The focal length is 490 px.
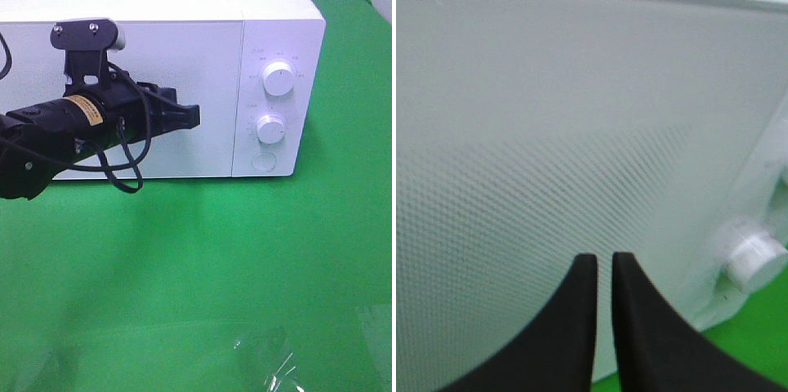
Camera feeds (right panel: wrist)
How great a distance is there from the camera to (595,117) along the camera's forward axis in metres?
0.136

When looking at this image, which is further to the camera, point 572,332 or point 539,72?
point 539,72

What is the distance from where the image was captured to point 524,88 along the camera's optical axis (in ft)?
0.387

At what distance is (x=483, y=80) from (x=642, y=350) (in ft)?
0.224

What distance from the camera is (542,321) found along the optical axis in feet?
0.288

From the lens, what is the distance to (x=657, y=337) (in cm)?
8.1

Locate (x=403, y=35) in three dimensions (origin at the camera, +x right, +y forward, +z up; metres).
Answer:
(-0.036, 0.097, 0.031)

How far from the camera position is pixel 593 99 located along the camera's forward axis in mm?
131

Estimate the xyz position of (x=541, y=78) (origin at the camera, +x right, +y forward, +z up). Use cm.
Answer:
(-1.2, 11.9, 2.8)

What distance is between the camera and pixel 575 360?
75 millimetres

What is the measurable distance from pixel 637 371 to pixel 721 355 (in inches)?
0.53

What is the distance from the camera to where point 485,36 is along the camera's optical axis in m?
0.105

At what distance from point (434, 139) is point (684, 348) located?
7.3 centimetres

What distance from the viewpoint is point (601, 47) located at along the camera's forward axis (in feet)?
0.402

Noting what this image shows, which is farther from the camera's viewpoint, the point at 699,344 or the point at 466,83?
the point at 466,83

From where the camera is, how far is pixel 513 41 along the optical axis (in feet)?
0.359

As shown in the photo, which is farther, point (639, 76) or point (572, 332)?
point (639, 76)

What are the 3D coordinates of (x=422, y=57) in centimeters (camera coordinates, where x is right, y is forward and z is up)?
(-3.4, 10.2, 2.8)

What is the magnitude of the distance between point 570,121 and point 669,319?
2.52 inches

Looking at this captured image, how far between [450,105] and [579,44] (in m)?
0.033

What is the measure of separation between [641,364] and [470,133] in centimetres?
7.0
